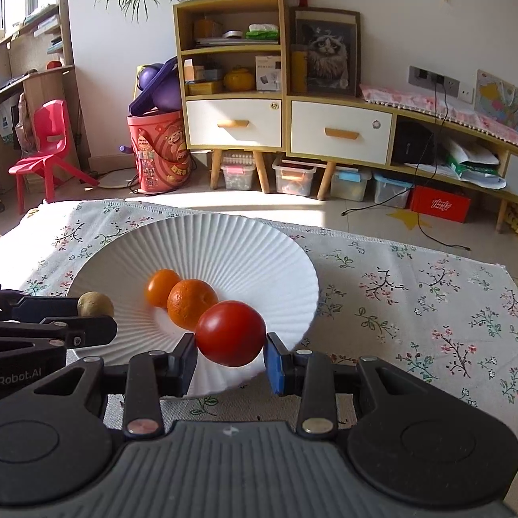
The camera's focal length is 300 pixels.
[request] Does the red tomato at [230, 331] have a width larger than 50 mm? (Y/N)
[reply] N
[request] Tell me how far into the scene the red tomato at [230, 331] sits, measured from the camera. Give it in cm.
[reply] Approximately 12.7 cm
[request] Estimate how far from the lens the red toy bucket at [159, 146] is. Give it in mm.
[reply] Approximately 1109 mm
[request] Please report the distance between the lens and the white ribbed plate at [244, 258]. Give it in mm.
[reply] Approximately 279 mm
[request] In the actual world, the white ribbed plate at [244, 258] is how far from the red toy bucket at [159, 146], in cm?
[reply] Approximately 101.0 cm
